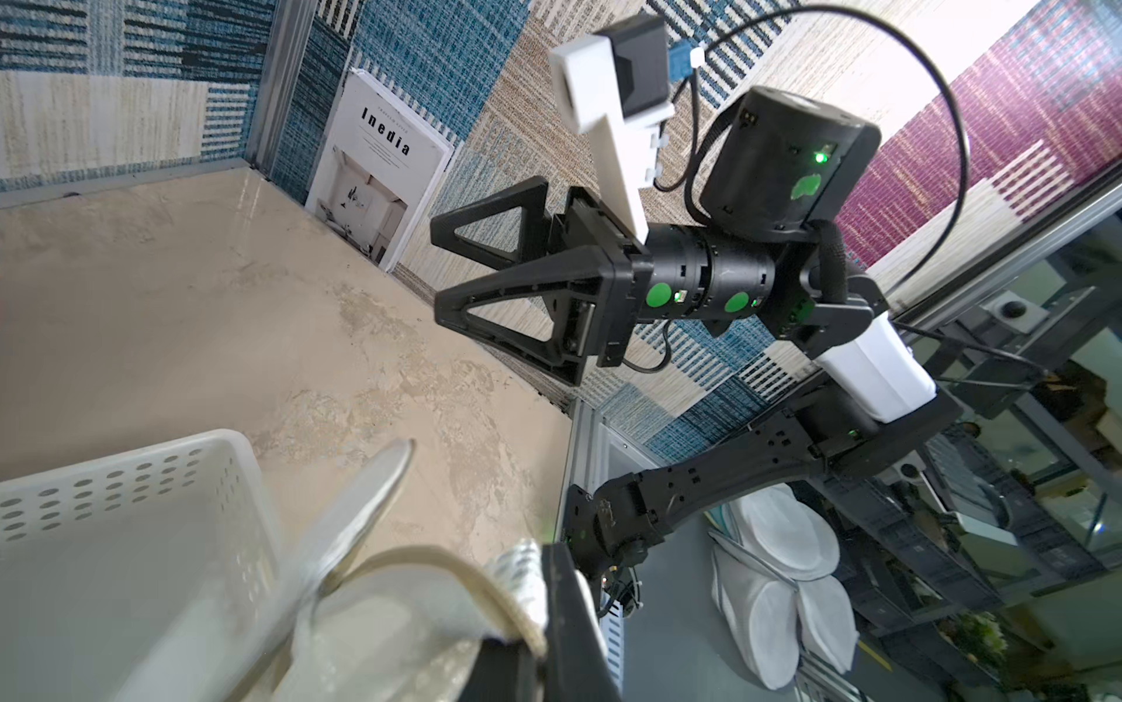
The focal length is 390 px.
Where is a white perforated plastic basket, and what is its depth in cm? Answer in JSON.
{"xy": [138, 537], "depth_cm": 30.9}
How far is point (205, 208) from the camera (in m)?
0.55
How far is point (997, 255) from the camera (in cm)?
56.3
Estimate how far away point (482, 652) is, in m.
0.06
